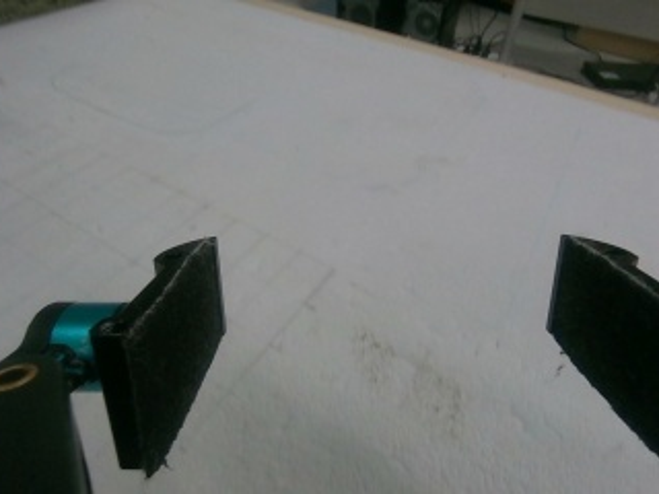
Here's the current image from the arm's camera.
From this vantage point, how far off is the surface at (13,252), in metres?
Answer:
0.207
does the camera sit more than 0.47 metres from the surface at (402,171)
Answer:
No
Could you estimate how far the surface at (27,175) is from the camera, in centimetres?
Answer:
24.6
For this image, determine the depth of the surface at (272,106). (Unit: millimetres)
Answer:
313
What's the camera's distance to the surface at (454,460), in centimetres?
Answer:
14.9
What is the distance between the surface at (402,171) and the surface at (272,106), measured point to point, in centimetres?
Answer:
11.0
